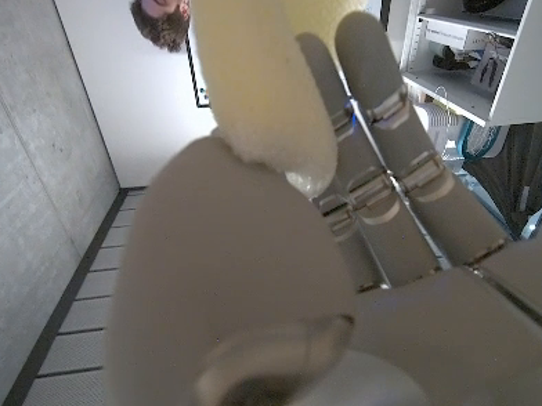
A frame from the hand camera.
As seen in the photo, which lies farther from the camera: the spot at pixel (503, 84) or the spot at pixel (42, 100)?
the spot at pixel (42, 100)
How far away from the viewer does the spot at pixel (25, 29) sit? Round it. Spell it out.
one hundred sixty-five centimetres
Camera-to-spot at pixel (112, 131) range? Round it. Spell it out.
two hundred thirty-one centimetres
What is the distance between the camera and the spot at pixel (18, 165)? Round it. Spell it out.
one hundred fifty-one centimetres
how far away is the spot at pixel (40, 227) from the camera in this shot
Round it. Spell it out.
one hundred sixty-one centimetres
i need the depth for the spot at pixel (0, 170)
Round it. Spell it out.
one hundred forty centimetres
What's the as-the-crow-flies distance from the spot at pixel (42, 100) to the spot at pixel (40, 227)? Round it. Spell it out.
sixty-three centimetres
Estimate the real-world distance between the spot at pixel (0, 170) and the spot at pixel (503, 84). Round it. Spell it out.
two hundred nineteen centimetres
